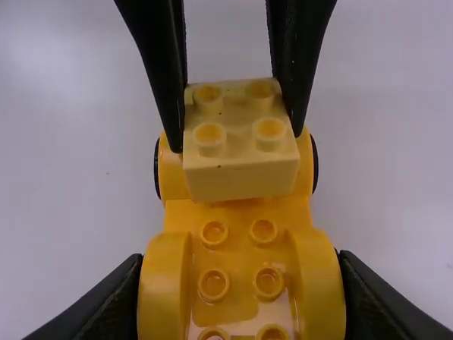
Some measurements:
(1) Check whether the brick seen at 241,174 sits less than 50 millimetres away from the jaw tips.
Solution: yes
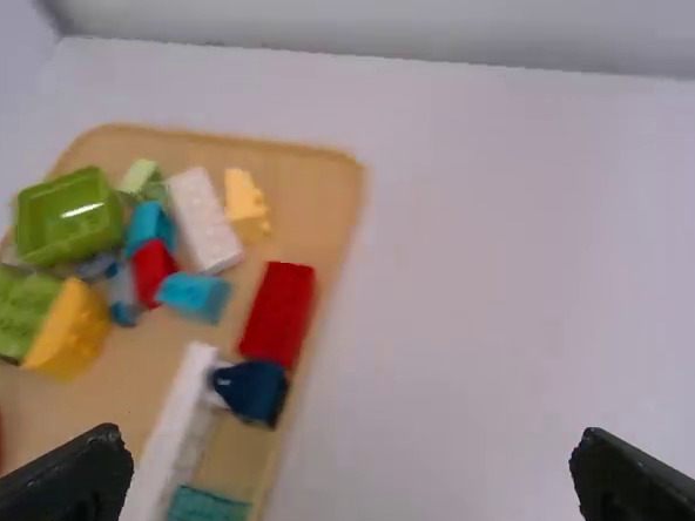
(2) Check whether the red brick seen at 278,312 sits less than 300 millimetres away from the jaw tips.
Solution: yes
